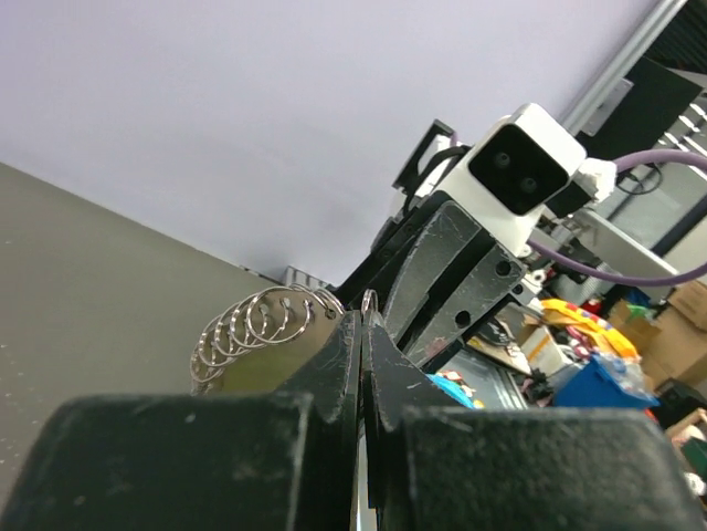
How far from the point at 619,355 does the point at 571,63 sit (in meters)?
2.587

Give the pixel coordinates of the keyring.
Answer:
(370, 302)

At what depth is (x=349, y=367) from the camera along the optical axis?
0.308 ft

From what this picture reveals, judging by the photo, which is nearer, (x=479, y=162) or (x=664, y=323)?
(x=479, y=162)

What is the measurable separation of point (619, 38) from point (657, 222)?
12.887ft

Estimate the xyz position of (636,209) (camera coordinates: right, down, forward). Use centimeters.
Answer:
(247.8, -50.4, 381.2)

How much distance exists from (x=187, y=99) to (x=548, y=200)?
0.651m

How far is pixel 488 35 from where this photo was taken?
683mm

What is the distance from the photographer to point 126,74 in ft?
2.200

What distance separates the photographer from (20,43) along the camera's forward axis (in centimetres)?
64.2

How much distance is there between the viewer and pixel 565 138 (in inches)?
8.19

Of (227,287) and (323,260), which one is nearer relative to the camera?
(227,287)

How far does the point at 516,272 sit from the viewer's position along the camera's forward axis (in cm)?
21.1

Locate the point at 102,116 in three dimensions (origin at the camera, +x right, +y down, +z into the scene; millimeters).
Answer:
(-421, -245, 700)

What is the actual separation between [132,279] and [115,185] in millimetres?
234

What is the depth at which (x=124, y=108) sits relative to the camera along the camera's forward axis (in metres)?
0.696

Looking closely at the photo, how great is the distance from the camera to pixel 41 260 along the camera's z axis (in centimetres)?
56.2

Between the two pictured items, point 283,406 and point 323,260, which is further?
point 323,260
